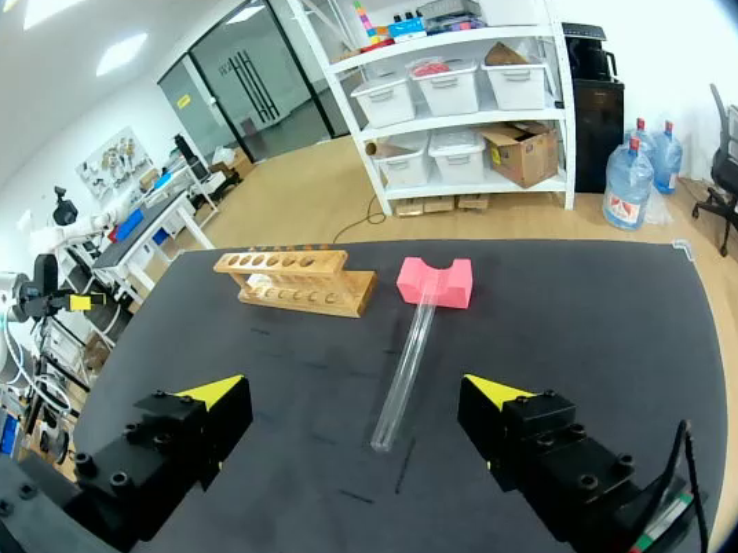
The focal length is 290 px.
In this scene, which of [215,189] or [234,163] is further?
[234,163]

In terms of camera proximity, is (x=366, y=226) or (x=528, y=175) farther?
(x=366, y=226)

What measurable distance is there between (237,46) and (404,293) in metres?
4.17

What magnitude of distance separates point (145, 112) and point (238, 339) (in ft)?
17.02

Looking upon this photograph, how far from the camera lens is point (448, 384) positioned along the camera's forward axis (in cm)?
26.9

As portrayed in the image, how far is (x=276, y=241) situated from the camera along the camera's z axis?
2.18m

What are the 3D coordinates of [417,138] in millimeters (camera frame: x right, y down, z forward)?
(296, -832, 1595)

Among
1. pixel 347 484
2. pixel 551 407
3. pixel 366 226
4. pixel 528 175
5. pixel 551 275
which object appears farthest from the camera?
pixel 366 226

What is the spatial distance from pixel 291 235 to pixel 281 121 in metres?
2.31

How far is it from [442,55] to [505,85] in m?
0.57

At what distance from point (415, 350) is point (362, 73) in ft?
6.16

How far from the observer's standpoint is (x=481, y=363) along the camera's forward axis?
27.1 centimetres

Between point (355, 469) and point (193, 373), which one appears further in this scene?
point (193, 373)

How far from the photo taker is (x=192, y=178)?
3120mm

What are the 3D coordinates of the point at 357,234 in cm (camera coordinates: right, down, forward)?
(-7.5, -26.9, 185.3)

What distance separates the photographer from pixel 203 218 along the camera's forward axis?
3227mm

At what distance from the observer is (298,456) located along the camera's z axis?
0.859ft

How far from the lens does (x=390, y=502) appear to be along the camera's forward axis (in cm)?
20.4

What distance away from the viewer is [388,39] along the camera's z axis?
1055 mm

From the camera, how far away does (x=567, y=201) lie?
130.5 centimetres

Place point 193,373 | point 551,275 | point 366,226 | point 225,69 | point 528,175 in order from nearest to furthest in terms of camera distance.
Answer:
point 551,275 < point 193,373 < point 528,175 < point 366,226 < point 225,69

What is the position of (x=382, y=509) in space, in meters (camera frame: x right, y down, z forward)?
(0.013, 0.211, 0.201)

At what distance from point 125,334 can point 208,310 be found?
36.3cm
